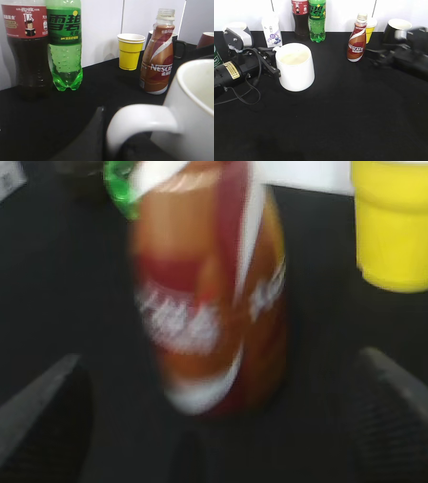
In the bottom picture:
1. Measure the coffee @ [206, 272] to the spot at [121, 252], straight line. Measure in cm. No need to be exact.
About 20cm.
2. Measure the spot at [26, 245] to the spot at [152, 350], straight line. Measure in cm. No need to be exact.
About 18cm.
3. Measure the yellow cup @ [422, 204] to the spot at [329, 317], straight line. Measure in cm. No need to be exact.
About 8cm.
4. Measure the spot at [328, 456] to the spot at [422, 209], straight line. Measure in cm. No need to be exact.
About 14cm.
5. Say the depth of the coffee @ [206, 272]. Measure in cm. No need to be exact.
About 17cm.
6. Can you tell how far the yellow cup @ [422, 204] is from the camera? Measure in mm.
About 247mm.
